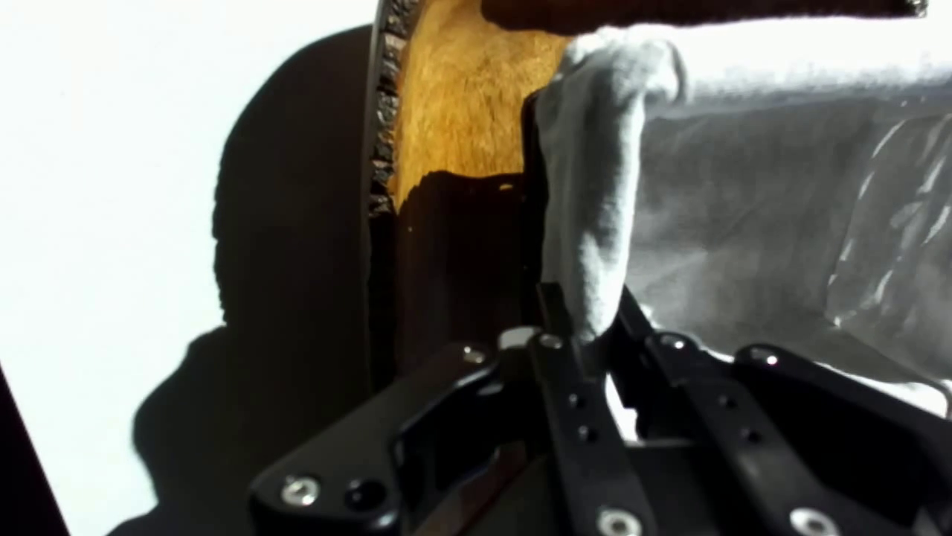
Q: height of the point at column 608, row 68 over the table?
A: 127 mm
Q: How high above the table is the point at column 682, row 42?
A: 130 mm
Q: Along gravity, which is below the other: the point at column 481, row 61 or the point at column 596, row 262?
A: The point at column 481, row 61
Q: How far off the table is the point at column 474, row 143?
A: 18 mm
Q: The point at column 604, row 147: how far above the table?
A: 130 mm
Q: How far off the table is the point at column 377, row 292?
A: 57 mm
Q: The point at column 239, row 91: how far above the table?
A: 0 mm
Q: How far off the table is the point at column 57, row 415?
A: 0 mm
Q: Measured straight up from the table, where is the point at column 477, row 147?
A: 18 mm
